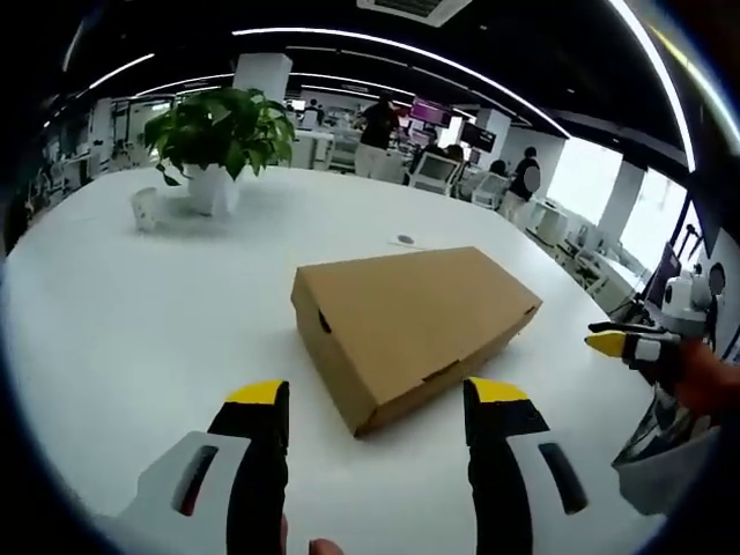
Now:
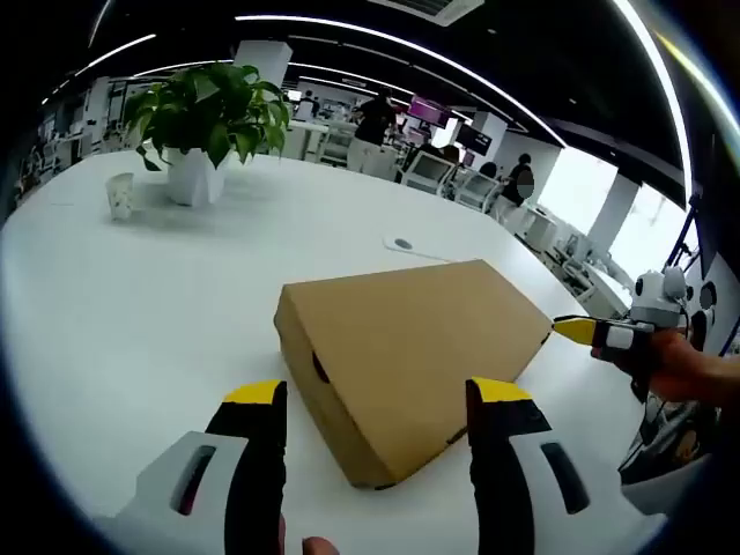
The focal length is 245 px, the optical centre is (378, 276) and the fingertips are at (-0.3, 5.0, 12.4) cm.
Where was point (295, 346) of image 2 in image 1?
[305, 312]
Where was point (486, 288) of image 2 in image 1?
[476, 270]
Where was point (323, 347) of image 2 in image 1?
[332, 315]
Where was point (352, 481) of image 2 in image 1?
[352, 430]
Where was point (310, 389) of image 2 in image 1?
[317, 346]
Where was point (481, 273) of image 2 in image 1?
[472, 258]
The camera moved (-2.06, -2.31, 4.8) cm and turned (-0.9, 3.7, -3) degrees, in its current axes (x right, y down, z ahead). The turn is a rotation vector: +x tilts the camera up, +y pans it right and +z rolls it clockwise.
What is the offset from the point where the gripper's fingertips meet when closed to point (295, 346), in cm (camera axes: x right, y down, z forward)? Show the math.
In image 1: (305, 312)
Lens distortion: too large to triangulate
Depth by eye ~ 17.1 cm
Right of the camera ~ -6.3 cm
Down from the camera ~ 5.3 cm
Offset = (right, down, depth) - fingertips = (-6.3, 5.3, 17.1) - (-0.3, 5.0, 12.4) = (-6.0, 0.3, 4.7) cm
Would closing now pinch that exact spot? no
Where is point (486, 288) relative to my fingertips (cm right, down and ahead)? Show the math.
In image 1: (476, 270)
Lens distortion: too large to triangulate
Depth by eye ~ 27.7 cm
Right of the camera ~ 13.0 cm
Down from the camera ~ 1.5 cm
Offset = (right, down, depth) - fingertips = (13.0, 1.5, 27.7) - (-0.3, 5.0, 12.4) = (13.3, -3.5, 15.3) cm
Would closing now pinch that exact spot? no
